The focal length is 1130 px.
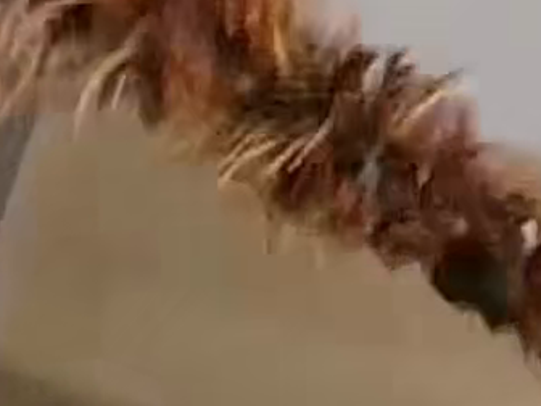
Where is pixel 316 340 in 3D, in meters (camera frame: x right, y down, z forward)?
(0.068, 0.198, 1.662)

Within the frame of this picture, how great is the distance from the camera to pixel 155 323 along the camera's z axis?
162.6cm

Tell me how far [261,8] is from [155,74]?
0.067 metres

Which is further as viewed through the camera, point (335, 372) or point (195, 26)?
point (335, 372)

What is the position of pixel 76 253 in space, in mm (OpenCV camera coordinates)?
(-265, 68, 1602)

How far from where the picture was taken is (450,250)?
2.140 feet

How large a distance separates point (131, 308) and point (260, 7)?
107.3 centimetres

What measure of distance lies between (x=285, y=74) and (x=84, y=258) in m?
1.036

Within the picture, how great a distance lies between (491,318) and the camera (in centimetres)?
68.4

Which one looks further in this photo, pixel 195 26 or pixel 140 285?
pixel 140 285

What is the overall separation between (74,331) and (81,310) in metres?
0.029

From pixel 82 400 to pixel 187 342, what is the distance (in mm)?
160

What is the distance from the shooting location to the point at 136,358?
163.1cm

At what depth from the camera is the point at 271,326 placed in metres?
1.653

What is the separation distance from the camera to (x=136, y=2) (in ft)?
1.982

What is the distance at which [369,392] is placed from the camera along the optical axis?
1.658m

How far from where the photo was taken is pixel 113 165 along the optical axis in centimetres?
160.7

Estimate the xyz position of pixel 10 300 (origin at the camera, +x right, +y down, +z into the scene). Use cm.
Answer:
(-34.6, 12.9, 157.5)

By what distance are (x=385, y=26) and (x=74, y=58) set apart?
375 mm

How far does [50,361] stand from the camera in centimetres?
159.6
